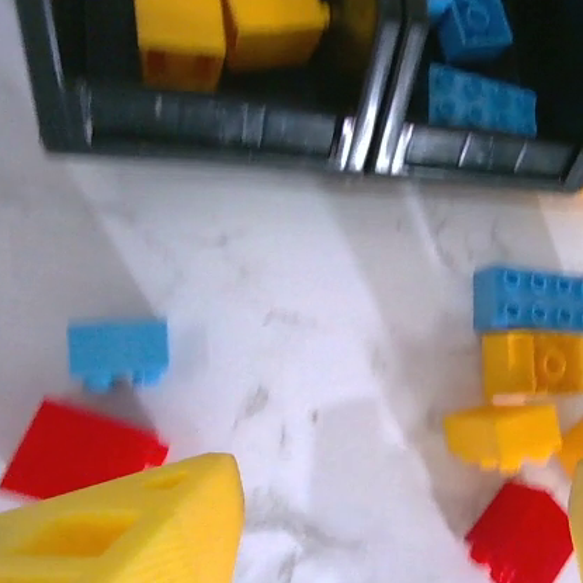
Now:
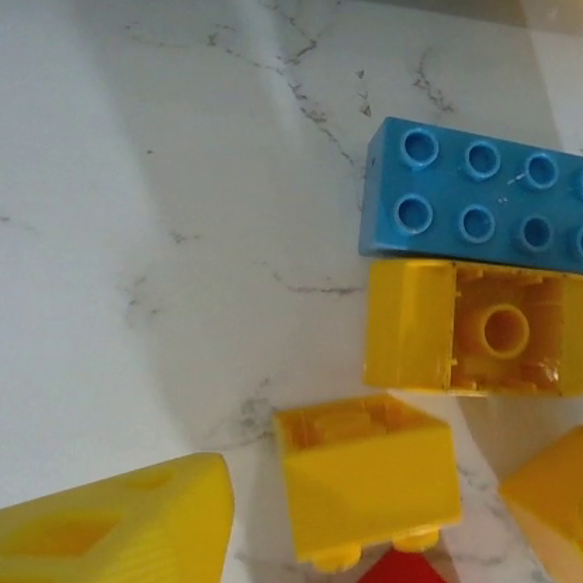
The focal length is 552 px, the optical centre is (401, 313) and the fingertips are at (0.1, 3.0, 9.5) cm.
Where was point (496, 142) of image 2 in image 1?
[542, 273]
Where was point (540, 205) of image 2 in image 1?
[564, 302]
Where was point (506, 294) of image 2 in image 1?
[553, 346]
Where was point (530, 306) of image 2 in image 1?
[564, 352]
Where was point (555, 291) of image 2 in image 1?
[574, 344]
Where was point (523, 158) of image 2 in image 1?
[555, 279]
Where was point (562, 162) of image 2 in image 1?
[573, 280]
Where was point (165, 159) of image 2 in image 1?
[381, 286]
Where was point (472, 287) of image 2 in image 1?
[538, 344]
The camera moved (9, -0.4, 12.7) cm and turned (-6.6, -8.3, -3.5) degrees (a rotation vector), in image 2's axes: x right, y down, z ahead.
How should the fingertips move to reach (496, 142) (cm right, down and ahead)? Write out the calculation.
In image 1: (542, 273)
Lens distortion: small
Corrected for the turn = (542, 273) rotated by (6.6, 8.3, 3.5) degrees = (638, 216)
Disparity in x = 638 - 496 = 142 px
Pixels from centre = 638 - 401 = 237 px
Depth = (focal length × move right - pixels from centre × move ahead) / disparity = (552 × 9 - 237 × 12.7) / 142 = (4968 - 3009.9) / 142 = 1958.1 / 142 = 13.8 cm
Right of the camera = (x - centre x) × depth / focal length = (496 - 401) × 13.8 / 552 = 2.4 cm
Down from the camera = (y - centre y) × depth / focal length = (142 - 313) × 13.8 / 552 = -4.3 cm
Offset = (right, down, depth) - fingertips = (2.4, -4.3, 13.8) - (0.1, 3.0, 9.5) = (2.3, -7.3, 4.3) cm
Between the fingers? no
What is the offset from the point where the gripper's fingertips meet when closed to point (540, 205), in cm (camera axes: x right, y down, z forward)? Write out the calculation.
In image 1: (564, 302)
Lens distortion: small
Corrected for the turn = (564, 302) rotated by (6.6, 8.3, 3.5) degrees = (660, 249)
Disparity in x = 660 - 540 = 120 px
Pixels from centre = 660 - 401 = 259 px
Depth = (focal length × move right - pixels from centre × move ahead) / disparity = (552 × 9 - 259 × 12.7) / 120 = (4968 - 3289.3) / 120 = 1678.7 / 120 = 14.0 cm
Right of the camera = (x - centre x) × depth / focal length = (540 - 401) × 14.0 / 552 = 3.5 cm
Down from the camera = (y - centre y) × depth / focal length = (205 - 313) × 14.0 / 552 = -2.7 cm
Offset = (right, down, depth) - fingertips = (3.5, -2.7, 14.0) - (0.1, 3.0, 9.5) = (3.4, -5.7, 4.5) cm
Between the fingers? no
